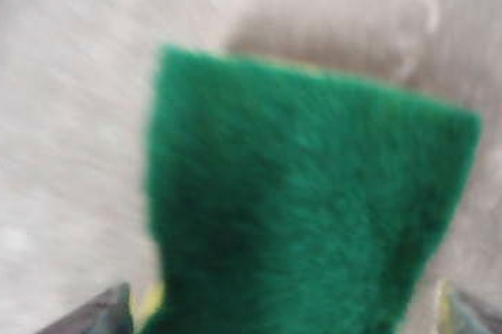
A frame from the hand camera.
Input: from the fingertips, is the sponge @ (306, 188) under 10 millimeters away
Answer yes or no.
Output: No.
